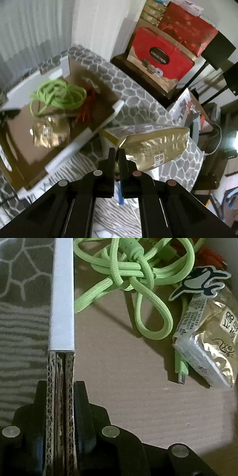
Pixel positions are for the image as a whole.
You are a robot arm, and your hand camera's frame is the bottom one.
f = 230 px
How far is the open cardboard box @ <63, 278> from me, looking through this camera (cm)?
Roughly 10.6cm.

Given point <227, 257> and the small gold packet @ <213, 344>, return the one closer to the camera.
The small gold packet @ <213, 344>, it seems.

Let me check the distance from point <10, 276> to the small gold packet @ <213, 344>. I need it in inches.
6.7in or so.

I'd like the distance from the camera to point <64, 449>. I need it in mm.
Point <64, 449> sits about 80mm away.

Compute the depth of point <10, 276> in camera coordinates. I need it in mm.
Close to 151mm.

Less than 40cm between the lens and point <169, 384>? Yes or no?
yes

